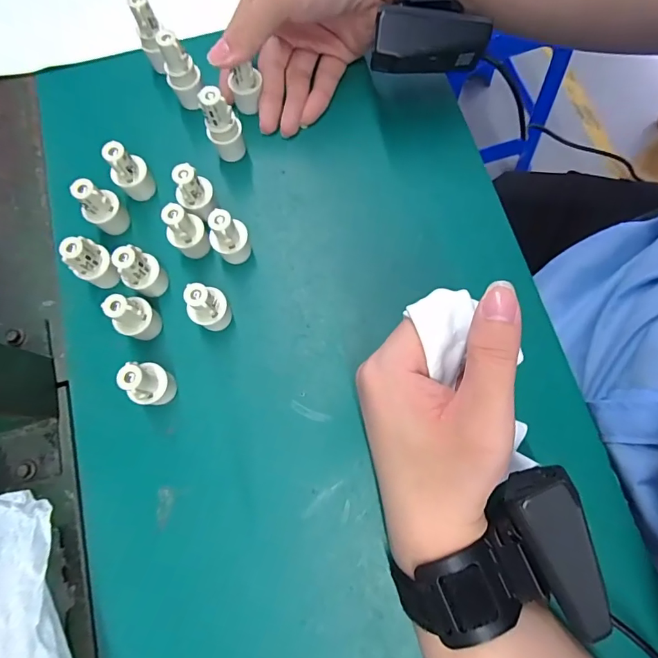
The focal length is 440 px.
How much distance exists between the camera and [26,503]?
0.226 m

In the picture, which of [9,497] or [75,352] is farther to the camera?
[75,352]

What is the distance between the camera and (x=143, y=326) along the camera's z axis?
0.269m

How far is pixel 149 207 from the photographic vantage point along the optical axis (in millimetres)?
316

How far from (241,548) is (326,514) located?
0.052m

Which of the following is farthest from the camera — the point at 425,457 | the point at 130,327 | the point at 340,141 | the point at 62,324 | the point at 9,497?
the point at 340,141

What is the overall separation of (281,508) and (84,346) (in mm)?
166

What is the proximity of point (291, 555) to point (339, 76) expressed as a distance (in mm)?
323

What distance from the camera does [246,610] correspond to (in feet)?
0.801

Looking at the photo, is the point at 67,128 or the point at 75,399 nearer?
the point at 75,399

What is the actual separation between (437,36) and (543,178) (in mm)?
254

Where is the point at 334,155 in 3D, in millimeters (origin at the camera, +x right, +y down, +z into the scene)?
(4, -126, 320)

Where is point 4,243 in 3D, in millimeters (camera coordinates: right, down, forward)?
(-230, -60, 312)

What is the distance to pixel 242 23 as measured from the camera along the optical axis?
271mm

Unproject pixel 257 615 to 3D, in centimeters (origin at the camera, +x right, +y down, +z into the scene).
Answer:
(-3.9, 15.8, 24.3)

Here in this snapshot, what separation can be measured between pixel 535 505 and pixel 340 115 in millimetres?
281

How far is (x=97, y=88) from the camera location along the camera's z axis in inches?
13.49

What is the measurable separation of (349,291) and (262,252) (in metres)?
0.066

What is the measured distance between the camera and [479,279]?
28.7 cm

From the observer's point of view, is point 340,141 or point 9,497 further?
point 340,141

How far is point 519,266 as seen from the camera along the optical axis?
28.7cm

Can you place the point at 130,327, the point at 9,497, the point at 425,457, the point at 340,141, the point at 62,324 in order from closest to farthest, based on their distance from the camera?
the point at 425,457 < the point at 9,497 < the point at 130,327 < the point at 62,324 < the point at 340,141

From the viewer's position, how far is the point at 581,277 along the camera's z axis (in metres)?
0.386
